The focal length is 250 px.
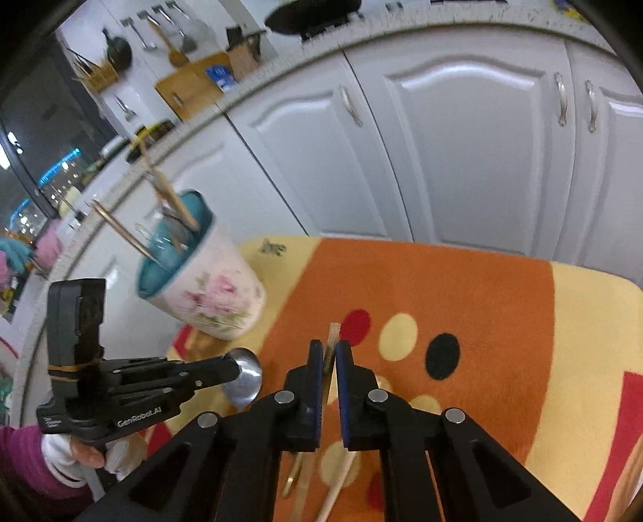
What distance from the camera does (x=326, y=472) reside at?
14.6 centimetres

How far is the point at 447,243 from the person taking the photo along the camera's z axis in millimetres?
666

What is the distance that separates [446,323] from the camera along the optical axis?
177 millimetres

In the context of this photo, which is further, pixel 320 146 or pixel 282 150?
pixel 282 150

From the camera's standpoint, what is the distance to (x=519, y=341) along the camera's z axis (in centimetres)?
13.8

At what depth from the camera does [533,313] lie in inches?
5.61

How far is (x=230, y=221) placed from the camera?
728mm

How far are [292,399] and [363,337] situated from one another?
0.136m

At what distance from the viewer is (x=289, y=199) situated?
86.6 cm

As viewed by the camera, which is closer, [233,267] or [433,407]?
[433,407]

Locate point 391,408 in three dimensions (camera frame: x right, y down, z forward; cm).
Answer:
(2.2, 4.0, 7.2)

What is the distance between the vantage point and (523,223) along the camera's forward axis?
1.459 ft

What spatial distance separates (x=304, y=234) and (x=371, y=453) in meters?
0.934

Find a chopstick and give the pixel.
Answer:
[332, 341]

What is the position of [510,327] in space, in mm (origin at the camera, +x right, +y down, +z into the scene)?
(143, 32, 148)

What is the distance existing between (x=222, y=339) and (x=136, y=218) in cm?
48.6

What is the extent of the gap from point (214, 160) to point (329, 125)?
0.364 m

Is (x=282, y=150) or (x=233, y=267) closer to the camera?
(x=233, y=267)
